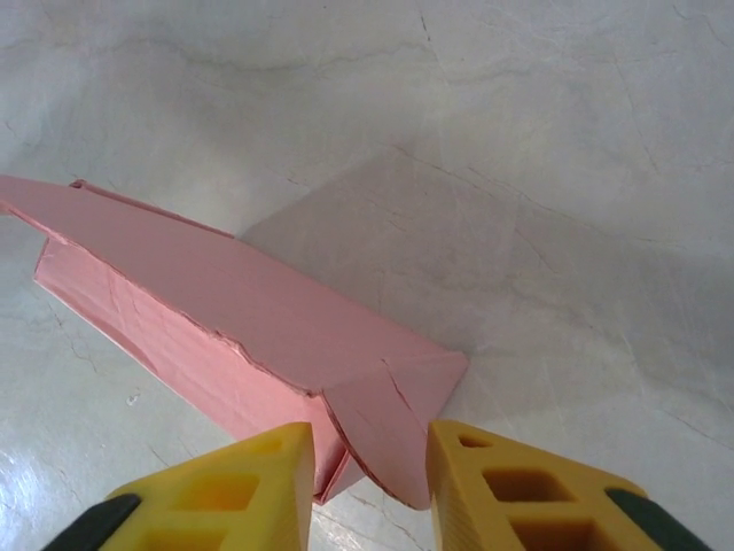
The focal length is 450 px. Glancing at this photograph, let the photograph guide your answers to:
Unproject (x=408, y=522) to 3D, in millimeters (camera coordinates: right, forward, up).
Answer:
(22, 205, -113)

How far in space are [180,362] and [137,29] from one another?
32.1 centimetres

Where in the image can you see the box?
[229, 299]

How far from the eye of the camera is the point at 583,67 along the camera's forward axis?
0.707 ft

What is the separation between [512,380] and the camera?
20.1cm

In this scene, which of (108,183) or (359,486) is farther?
(108,183)

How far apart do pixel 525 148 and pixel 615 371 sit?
0.360ft

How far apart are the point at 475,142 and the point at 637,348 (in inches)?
4.75

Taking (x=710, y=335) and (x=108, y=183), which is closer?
(x=710, y=335)

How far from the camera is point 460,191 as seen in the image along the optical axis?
0.226m

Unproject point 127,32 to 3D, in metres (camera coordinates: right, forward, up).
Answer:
(-0.183, 0.349, 0.191)

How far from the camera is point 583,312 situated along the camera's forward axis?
0.641 feet

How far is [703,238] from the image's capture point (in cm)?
18.4

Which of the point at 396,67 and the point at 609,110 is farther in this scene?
the point at 396,67

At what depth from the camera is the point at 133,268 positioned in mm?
119

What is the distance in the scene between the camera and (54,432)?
0.976 feet

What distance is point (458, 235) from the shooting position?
0.223 metres

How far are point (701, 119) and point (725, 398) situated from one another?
117 millimetres
